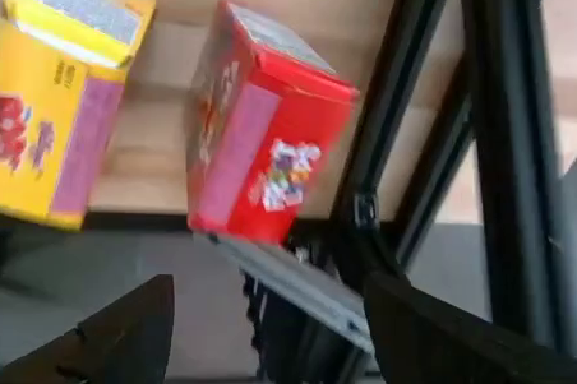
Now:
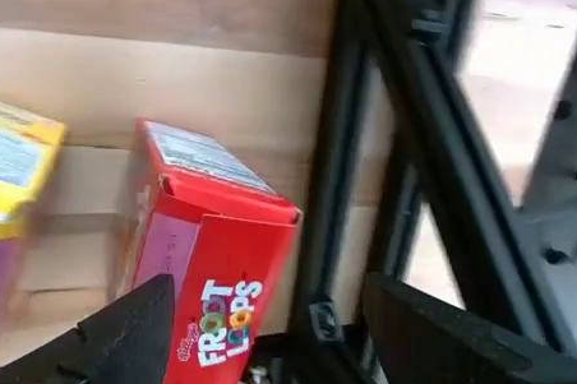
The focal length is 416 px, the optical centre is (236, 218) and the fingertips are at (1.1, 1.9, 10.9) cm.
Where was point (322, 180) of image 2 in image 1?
[386, 77]
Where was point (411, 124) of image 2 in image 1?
[474, 22]
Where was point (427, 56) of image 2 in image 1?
out of view
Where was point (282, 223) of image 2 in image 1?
[345, 102]
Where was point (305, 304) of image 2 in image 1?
[350, 193]
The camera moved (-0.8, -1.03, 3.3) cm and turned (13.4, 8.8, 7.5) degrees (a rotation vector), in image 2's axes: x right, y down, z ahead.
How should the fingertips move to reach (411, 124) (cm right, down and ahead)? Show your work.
Same point in image 1: (474, 22)
Lens distortion: small
Corrected for the turn = (474, 22) rotated by (-13.4, -8.8, -7.5) degrees = (363, 118)
Shift in x = 363 - 411 = -48 px
Pixels from centre = 363 - 236 = 127 px
Depth = (focal length × move right - pixels from centre × move ahead) / shift = (416 × (-0.8) - 127 × 3.3) / (-48) = (-332.8 - 419.1) / (-48) = -751.9 / (-48) = 15.7 cm
Right of the camera = (x - centre x) × depth / focal length = (411 - 236) × 15.7 / 416 = 6.6 cm
Down from the camera = (y - centre y) × depth / focal length = (124 - 218) × 15.7 / 416 = -3.5 cm
From the fingertips = (right, down, depth) - fingertips = (6.6, -3.5, 15.7) - (1.1, 1.9, 10.9) = (5.5, -5.4, 4.8) cm
Between the fingers? no
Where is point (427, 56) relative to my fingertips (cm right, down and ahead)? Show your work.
Same point in image 1: out of view, so can't triangulate
Estimated depth ≈ 16.8 cm
Right of the camera = (x - centre x) × depth / focal length = (427 - 236) × 16.8 / 416 = 7.7 cm
Down from the camera = (y - centre y) × depth / focal length = (56 - 218) × 16.8 / 416 = -6.5 cm
From the fingertips = (right, down, depth) - fingertips = (7.7, -6.5, 16.8) - (1.1, 1.9, 10.9) = (6.6, -8.4, 5.9) cm
Between the fingers? no
